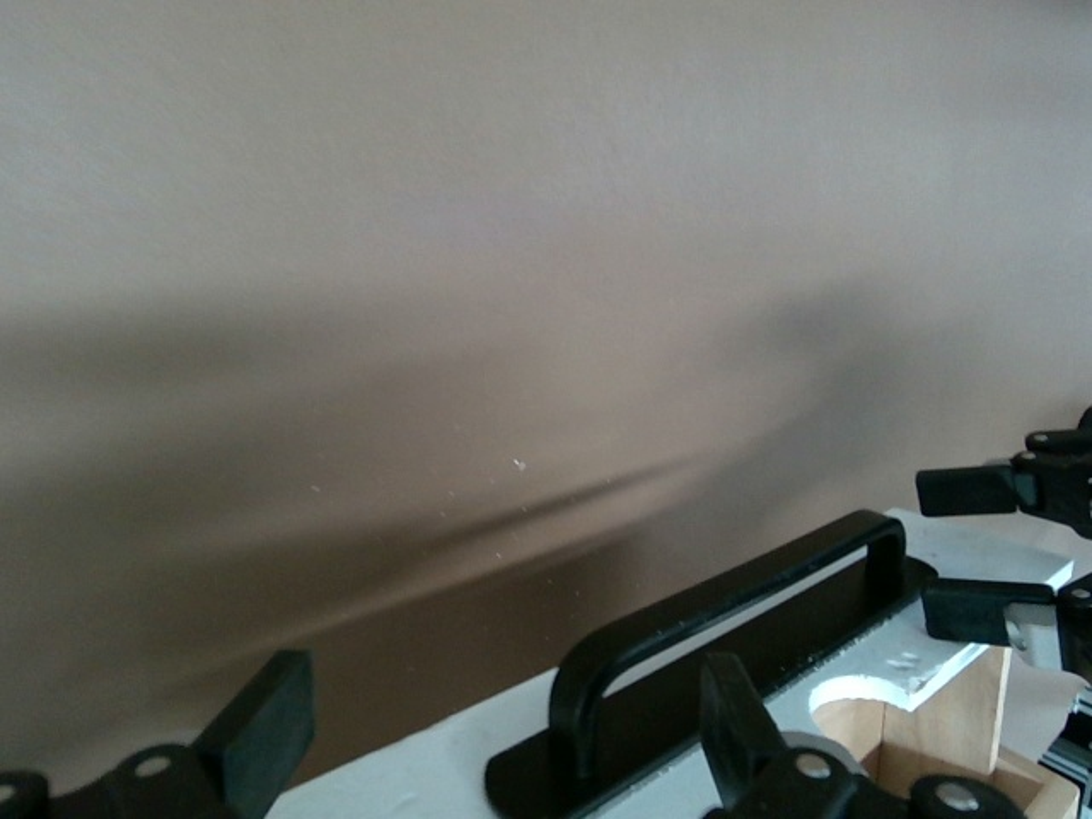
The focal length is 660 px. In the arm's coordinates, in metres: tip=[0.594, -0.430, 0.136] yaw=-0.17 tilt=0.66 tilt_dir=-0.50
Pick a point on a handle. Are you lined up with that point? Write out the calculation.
Handle: at (657, 627)
Going straight down, the gripper lands at: (324, 493)
Gap right in the picture ≈ 0.053 m
Gap up in the picture ≈ -0.012 m
Picture right, in the arm's axes = (cos(yaw), sin(yaw)) = (cos(-0.17), sin(-0.17)) = (0.986, -0.169)
Picture up, in the arm's axes = (-sin(yaw), cos(yaw)) = (0.169, 0.986)
Move = gap right * picture right + gap up * picture up = 0.053 * (0.986, -0.169) + (-0.012) * (0.169, 0.986) = (0.050, -0.021) m
Target = tip + move = (0.594, -0.430) + (0.050, -0.021) = (0.644, -0.451) m
Length of the move = sqrt(0.050^2 + (-0.021)^2) = 0.054 m
Lined up (within 0.02 m)? 0.054 >= 0.02, so no
